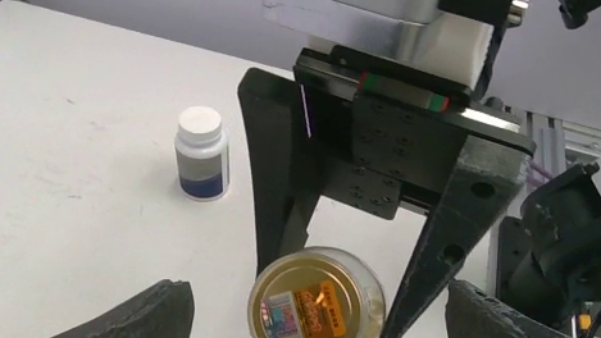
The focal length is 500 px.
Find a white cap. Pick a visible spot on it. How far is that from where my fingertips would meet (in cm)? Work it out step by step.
Where the fingertips would meet: pixel (316, 291), depth ≈ 14.9 cm
White cap: pixel (200, 122), depth ≈ 45.5 cm
Forward = object depth - fingertip depth = 45.5 - 14.9 = 30.6 cm
Right of the fingertips ≈ -10.4 cm
Down from the fingertips ≈ -11.6 cm
Straight-line distance = √(forward² + right² + down²) = √(30.6² + (-10.4)² + (-11.6)²) = 34.3 cm
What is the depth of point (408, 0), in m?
0.112
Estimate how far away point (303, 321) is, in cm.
16.3
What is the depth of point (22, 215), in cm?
47.3
